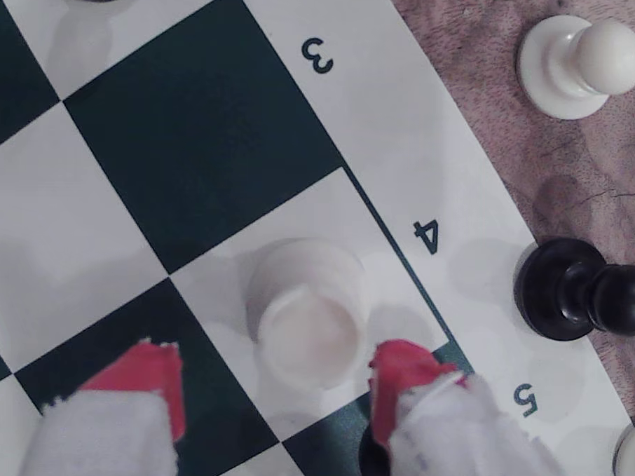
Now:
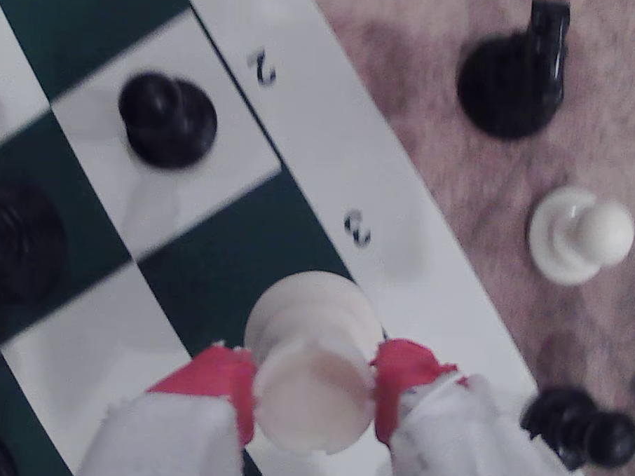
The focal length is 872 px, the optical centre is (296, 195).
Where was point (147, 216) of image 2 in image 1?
[75, 50]
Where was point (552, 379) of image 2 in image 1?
[552, 230]
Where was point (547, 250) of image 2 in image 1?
[542, 80]
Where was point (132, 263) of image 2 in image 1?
[59, 103]
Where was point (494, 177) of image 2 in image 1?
[476, 0]
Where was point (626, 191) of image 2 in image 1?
[630, 22]
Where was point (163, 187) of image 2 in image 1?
[94, 18]
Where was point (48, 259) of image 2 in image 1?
out of view
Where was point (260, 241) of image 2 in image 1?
[205, 75]
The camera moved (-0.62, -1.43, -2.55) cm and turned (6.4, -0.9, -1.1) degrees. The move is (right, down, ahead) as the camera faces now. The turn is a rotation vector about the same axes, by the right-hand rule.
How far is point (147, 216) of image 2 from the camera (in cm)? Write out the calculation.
Match in image 1: (75, 50)
Lens distortion: too large to triangulate
Estimated depth ≈ 18.2 cm
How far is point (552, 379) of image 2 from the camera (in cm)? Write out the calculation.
Match in image 1: (552, 230)
Lens distortion: too large to triangulate
Estimated depth ≈ 18.0 cm
